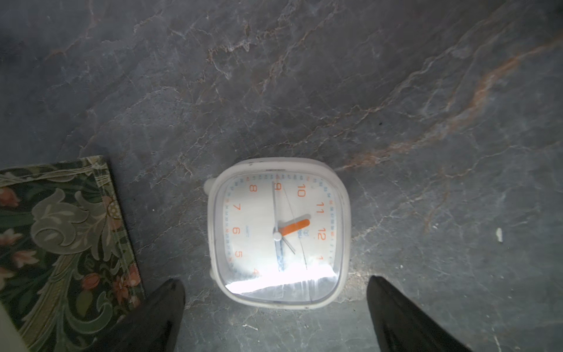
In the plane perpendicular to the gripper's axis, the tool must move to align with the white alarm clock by 0.1 centimetres to the right and 1.1 centimetres up.
